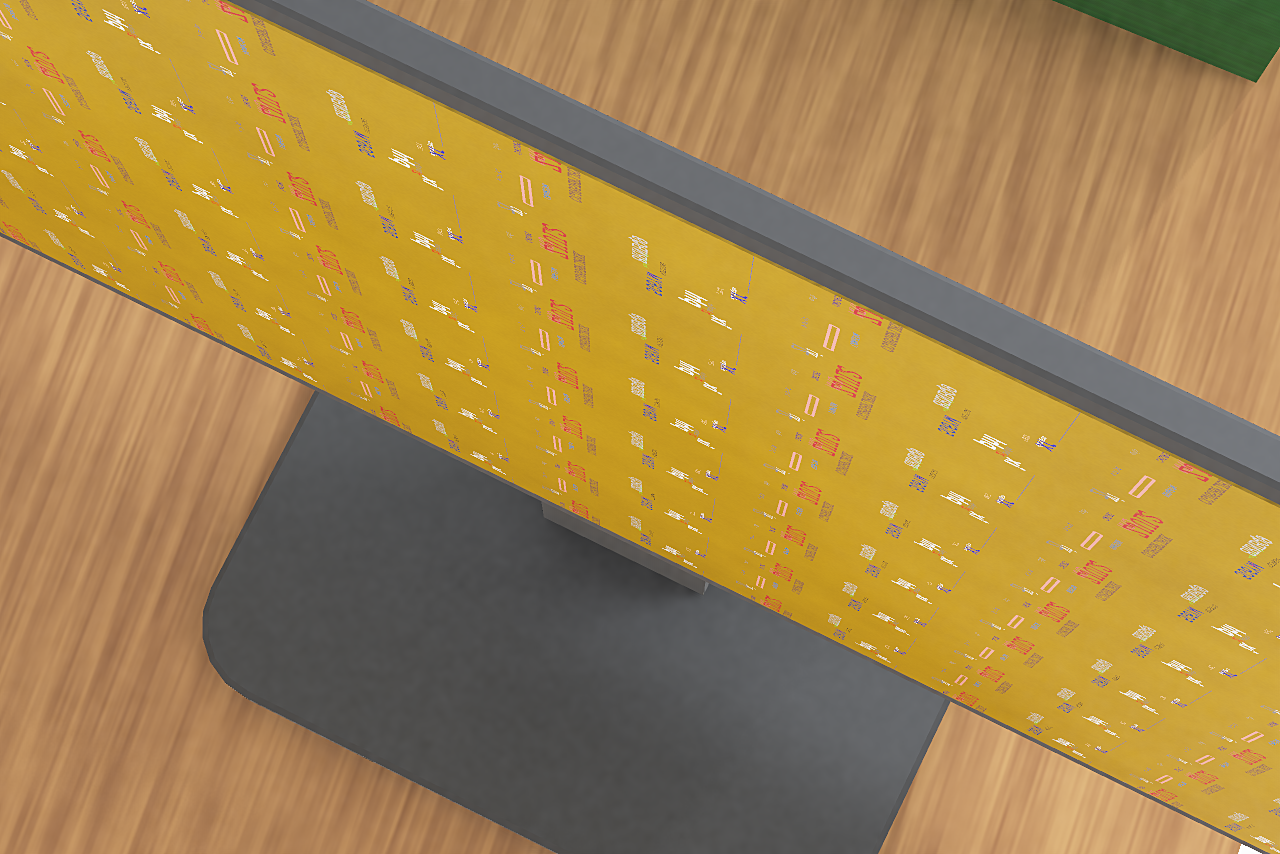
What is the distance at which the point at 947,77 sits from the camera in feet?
3.282

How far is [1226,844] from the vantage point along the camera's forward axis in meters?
0.953

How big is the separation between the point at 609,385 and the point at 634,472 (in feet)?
0.292

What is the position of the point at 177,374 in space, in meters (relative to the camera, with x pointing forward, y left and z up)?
(0.981, 0.146, 0.017)

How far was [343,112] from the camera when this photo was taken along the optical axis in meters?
0.541

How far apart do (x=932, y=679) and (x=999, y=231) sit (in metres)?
0.210

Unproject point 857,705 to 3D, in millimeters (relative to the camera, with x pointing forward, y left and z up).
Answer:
(951, -67, -85)

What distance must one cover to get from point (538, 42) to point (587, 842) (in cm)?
25.8

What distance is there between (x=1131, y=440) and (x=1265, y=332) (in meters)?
0.503

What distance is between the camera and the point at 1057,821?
3.132 ft

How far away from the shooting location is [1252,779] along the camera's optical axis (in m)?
0.740

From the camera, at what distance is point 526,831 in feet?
3.097

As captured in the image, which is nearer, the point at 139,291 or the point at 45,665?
the point at 139,291

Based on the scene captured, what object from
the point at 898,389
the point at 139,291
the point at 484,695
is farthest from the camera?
the point at 484,695

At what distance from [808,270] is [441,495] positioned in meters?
0.479

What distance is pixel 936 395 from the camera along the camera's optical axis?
0.530m

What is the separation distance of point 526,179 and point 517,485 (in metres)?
0.339

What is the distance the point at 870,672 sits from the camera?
953 millimetres

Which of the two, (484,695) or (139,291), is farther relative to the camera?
(484,695)

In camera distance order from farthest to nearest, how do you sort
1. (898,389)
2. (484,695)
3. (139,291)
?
(484,695) → (139,291) → (898,389)

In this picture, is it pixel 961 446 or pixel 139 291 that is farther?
pixel 139 291

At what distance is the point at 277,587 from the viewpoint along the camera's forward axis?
0.958 meters

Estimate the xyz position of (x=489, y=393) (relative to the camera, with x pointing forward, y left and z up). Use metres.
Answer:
(0.738, 0.036, 0.008)
